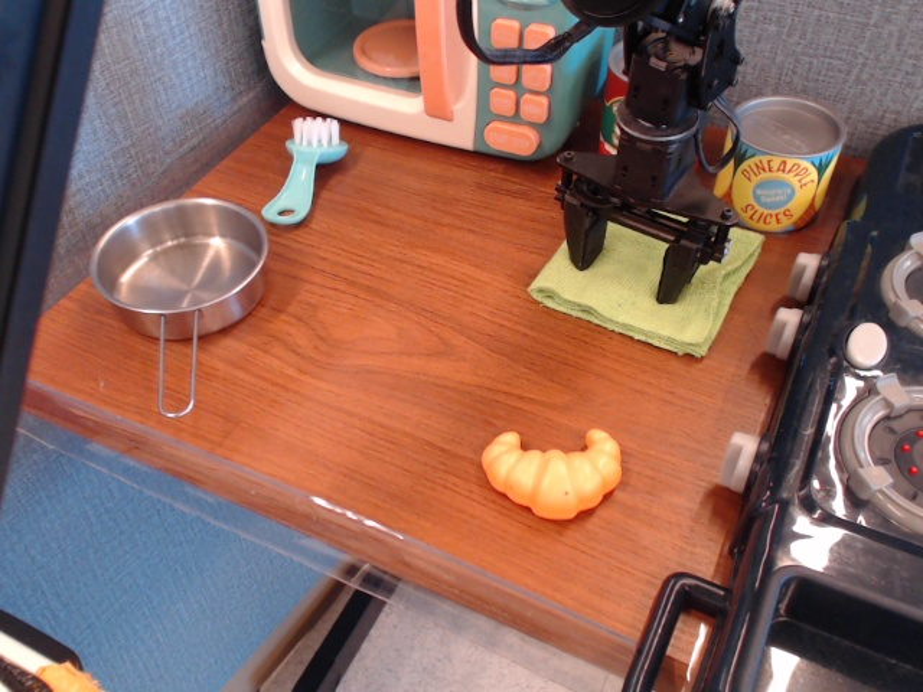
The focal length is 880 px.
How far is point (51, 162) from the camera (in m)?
0.155
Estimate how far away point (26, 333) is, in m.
0.164
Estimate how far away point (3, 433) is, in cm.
16.7
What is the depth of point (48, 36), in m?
0.147
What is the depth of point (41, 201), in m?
0.156
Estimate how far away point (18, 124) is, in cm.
14.8
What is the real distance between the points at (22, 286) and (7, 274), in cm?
0.4
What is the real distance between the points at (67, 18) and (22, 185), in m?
0.029
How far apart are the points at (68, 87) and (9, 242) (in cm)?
2.9
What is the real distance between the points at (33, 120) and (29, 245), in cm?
2.2
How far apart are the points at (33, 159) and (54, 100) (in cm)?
1.1
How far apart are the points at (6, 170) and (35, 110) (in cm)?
1.1
